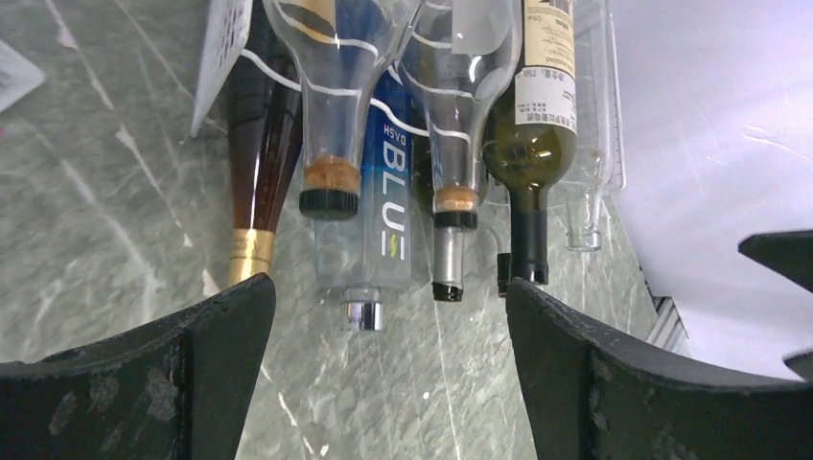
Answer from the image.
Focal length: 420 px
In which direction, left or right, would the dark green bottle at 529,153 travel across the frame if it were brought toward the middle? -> left
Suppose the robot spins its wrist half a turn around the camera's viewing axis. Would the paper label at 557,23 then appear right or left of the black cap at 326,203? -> left
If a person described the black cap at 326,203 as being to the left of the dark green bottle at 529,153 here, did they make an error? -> no
